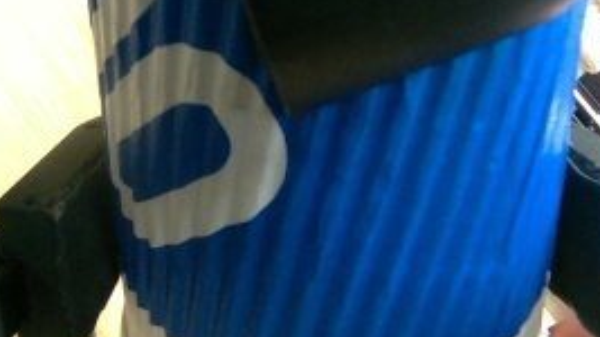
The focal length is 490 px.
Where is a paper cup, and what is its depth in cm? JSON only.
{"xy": [338, 230], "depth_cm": 5.1}
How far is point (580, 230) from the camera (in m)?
0.072
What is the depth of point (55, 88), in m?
0.191
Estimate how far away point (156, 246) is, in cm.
6.1
